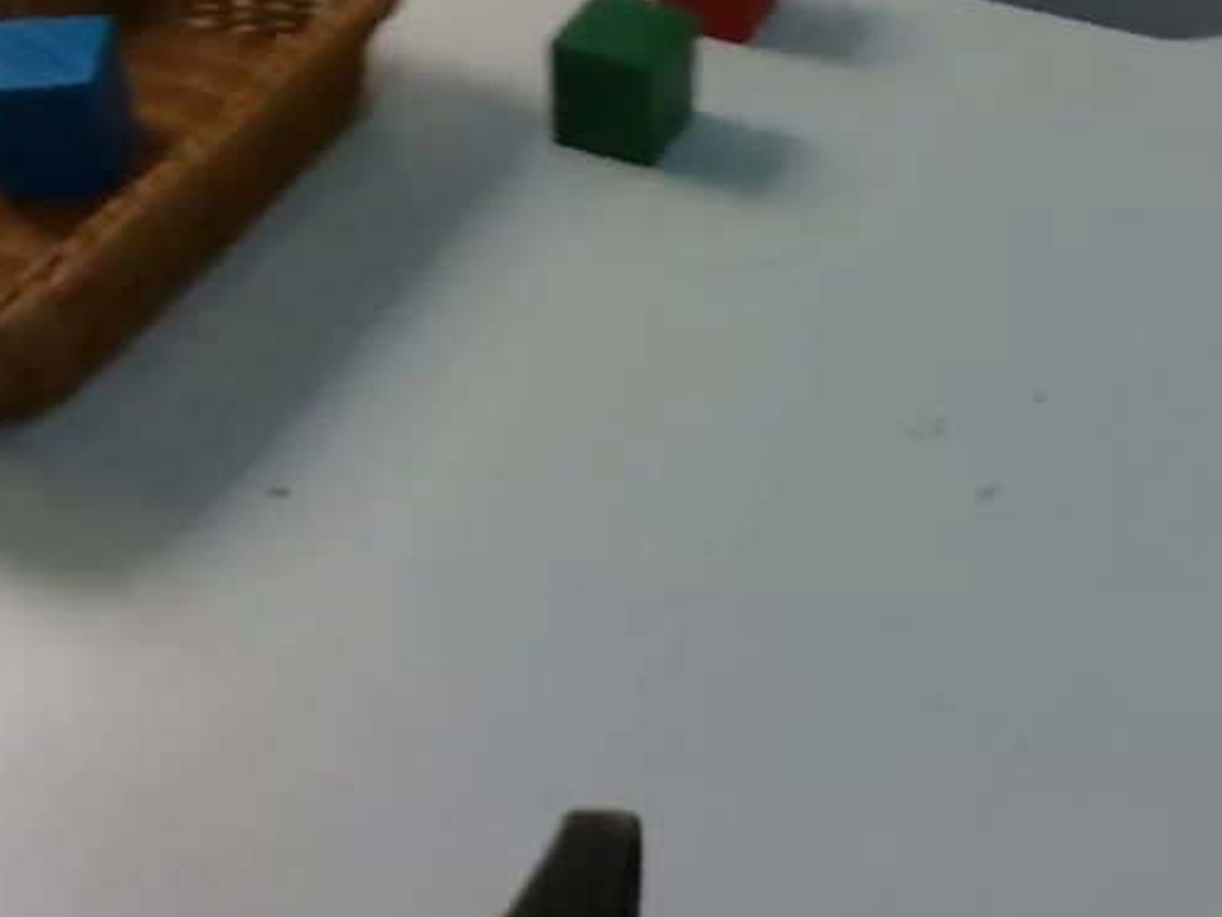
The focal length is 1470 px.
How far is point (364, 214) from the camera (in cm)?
63.4
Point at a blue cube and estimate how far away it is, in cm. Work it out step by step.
Position in the image: (49, 98)
Endpoints: (29, 20), (70, 200)
Span in pixels = sqrt((70 - 29)^2 + (200 - 20)^2) = 185 px
Physical span: about 7.3 cm
Distance = focal length * physical span / span in pixels = 1470 * 7.3 / 185 = 58.0 cm
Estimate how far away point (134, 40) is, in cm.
70.8
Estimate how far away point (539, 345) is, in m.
0.580
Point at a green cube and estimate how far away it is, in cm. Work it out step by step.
Position in the image: (624, 57)
Endpoints: (553, 71), (691, 83)
Span in pixels = sqrt((691 - 553)^2 + (83 - 71)^2) = 139 px
Physical span: about 6.2 cm
Distance = focal length * physical span / span in pixels = 1470 * 6.2 / 139 = 65.6 cm
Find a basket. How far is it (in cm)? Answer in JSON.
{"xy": [248, 6], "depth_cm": 70.2}
